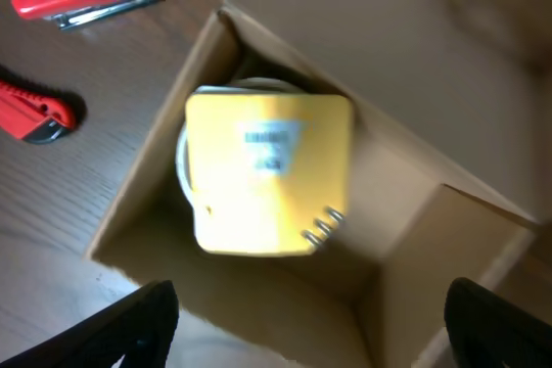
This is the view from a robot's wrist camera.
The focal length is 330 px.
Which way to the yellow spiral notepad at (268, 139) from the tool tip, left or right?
left

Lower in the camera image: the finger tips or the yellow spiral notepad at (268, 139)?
the finger tips

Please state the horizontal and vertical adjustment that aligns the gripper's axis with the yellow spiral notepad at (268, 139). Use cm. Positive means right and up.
(-2.0, 2.4)

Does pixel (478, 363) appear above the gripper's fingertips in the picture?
no

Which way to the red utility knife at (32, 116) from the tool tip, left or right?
left

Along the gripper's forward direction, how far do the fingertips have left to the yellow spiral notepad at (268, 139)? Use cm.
8.1

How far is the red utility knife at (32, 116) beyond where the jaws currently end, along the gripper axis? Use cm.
14.5

